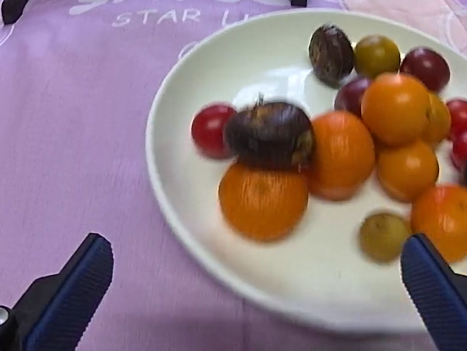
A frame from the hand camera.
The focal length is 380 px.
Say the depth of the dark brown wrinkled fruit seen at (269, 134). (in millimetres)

168 mm

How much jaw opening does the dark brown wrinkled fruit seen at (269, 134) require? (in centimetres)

4.1 cm

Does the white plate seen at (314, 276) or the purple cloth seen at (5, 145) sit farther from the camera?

the purple cloth

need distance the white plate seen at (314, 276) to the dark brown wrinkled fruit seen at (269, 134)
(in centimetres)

7.7 cm

